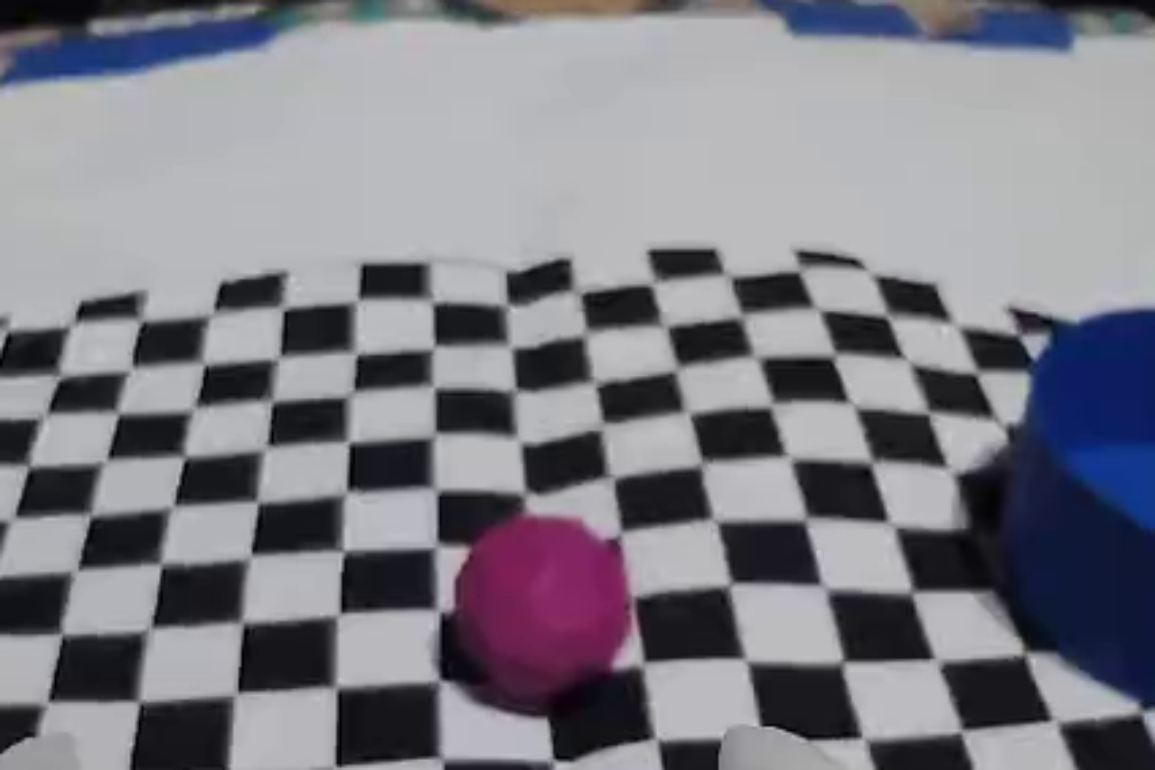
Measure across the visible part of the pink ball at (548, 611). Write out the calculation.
Actual span ≈ 3.2 cm
Edge pixels: (454, 611), (630, 611)
Span in pixels = 630 - 454 = 176 px
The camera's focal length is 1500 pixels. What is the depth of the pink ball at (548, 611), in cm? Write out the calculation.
Depth = focal length * actual span / span in pixels = 1500 * 3.2 / 176 = 27.3 cm
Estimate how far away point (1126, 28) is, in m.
0.602
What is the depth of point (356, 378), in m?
0.370
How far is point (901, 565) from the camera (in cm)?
31.7
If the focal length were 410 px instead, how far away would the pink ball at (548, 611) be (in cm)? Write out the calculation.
Depth = focal length * actual span / span in pixels = 410 * 3.2 / 176 = 7.5 cm
